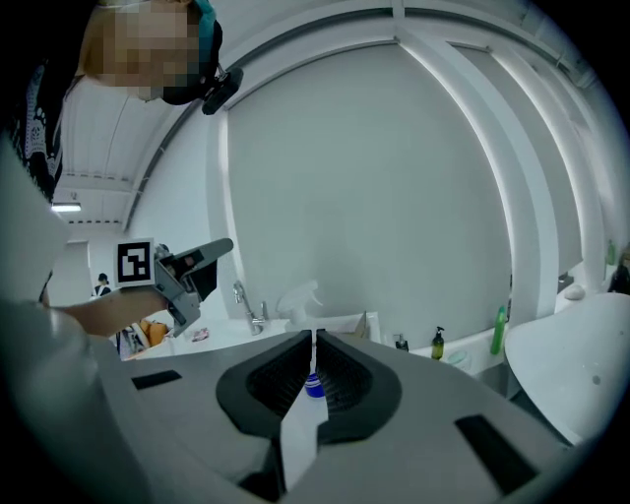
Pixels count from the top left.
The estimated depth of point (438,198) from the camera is 55.8 centimetres.
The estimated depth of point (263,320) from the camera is 59.2 centimetres.
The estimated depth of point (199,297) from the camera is 22.0 centimetres.
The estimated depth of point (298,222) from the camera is 78.4 centimetres.
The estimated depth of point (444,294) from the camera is 57.9 centimetres.
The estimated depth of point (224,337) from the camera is 61.7 centimetres.
